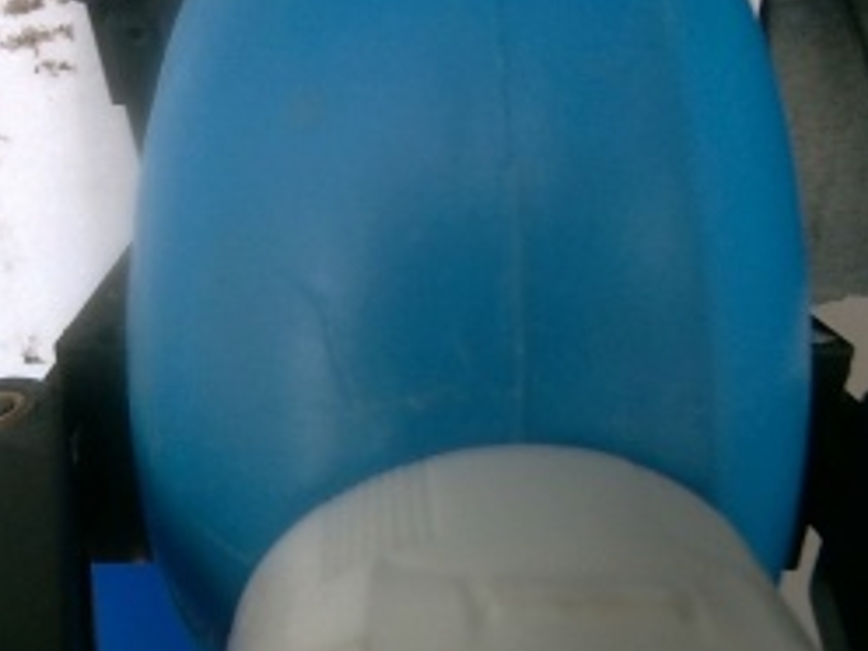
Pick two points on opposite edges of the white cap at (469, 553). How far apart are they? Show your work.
Real size ≈ 3.6 cm
Endpoints: (271, 553), (747, 553)
Apparent size = 747 - 271 = 476 px
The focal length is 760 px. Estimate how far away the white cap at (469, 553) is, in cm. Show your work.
Distance = focal length · real size / apparent size = 760 · 3.6 / 476 = 5.7 cm
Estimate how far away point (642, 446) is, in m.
0.066
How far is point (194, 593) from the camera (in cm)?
7.6
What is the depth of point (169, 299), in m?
0.074
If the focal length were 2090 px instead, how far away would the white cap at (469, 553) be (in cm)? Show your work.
Distance = focal length · real size / apparent size = 2090 · 3.6 / 476 = 15.8 cm
